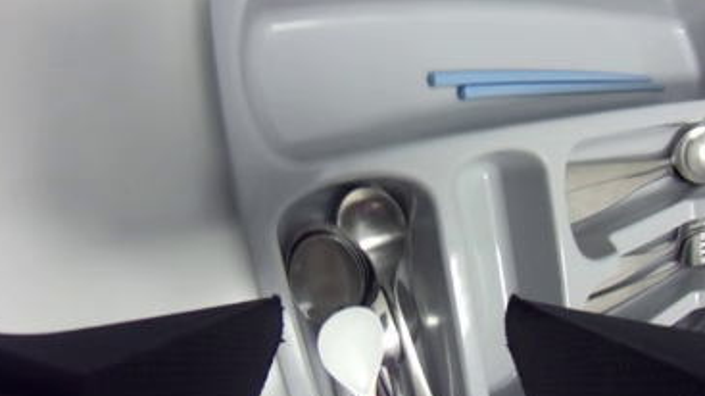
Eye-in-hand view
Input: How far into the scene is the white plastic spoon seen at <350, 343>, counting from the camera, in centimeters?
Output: Approximately 16.7cm
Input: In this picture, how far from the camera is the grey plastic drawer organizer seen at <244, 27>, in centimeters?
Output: Approximately 15.4cm
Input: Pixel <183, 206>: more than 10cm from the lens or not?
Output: Yes
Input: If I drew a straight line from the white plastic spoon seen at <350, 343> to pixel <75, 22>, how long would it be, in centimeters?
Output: Approximately 18.4cm
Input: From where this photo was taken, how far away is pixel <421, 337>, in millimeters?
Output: Approximately 184mm
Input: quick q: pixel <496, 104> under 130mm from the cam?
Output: No
